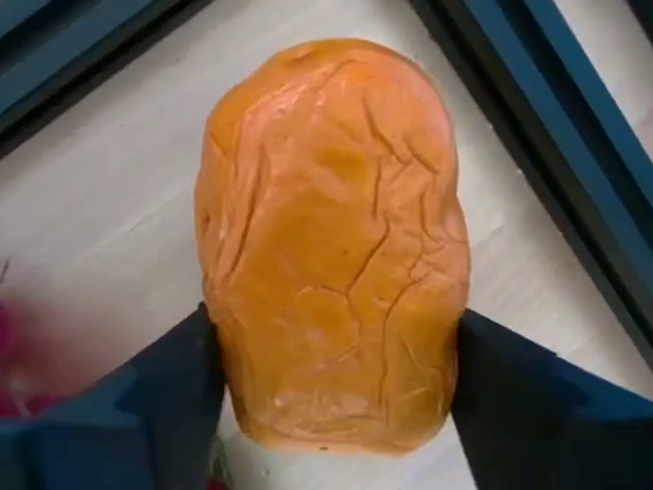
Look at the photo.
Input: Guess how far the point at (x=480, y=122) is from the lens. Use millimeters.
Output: 127 millimeters
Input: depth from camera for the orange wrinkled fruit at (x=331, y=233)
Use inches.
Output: 3.1 inches
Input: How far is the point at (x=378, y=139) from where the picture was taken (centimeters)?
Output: 7.7 centimeters
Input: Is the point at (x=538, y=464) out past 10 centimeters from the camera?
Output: no
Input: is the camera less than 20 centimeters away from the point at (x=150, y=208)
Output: yes
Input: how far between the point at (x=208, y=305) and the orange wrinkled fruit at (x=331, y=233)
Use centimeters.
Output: 2.8 centimeters
